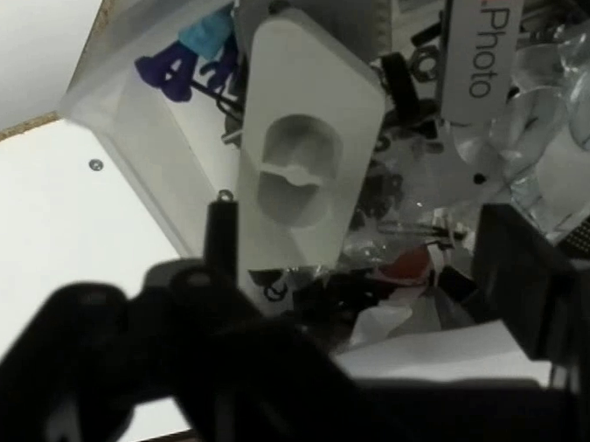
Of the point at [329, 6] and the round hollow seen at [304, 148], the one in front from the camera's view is the point at [329, 6].
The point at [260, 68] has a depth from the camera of 0.162 meters.
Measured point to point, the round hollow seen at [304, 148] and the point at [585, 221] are 0.091 meters apart.
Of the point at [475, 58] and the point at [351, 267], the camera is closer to the point at [475, 58].
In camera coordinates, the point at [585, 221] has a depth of 0.205 meters.
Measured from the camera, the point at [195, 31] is 0.161 meters away.
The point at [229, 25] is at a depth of 0.163 meters.
